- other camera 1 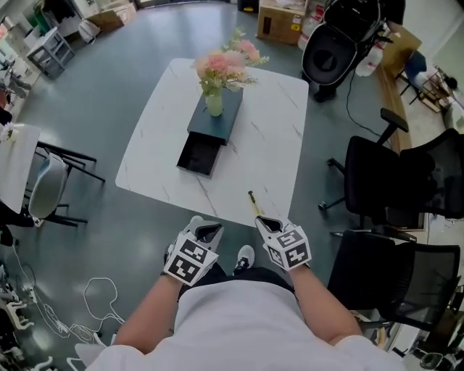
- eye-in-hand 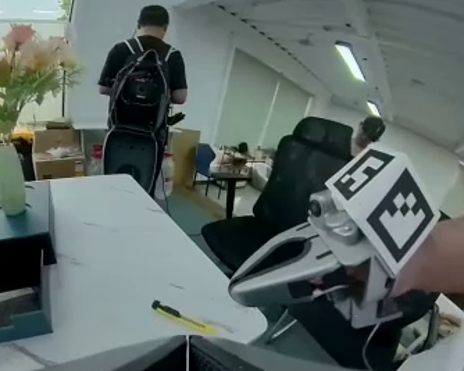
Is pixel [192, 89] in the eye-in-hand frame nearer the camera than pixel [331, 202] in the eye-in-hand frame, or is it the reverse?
pixel [331, 202] in the eye-in-hand frame
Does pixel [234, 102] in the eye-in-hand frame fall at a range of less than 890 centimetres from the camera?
yes
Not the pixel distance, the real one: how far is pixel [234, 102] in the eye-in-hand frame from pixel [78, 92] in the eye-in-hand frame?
approximately 263.8 centimetres
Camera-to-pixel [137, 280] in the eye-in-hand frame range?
approximately 29.8 centimetres
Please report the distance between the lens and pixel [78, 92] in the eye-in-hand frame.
approximately 206.1 centimetres
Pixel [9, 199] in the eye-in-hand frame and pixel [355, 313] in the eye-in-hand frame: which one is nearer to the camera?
pixel [355, 313] in the eye-in-hand frame
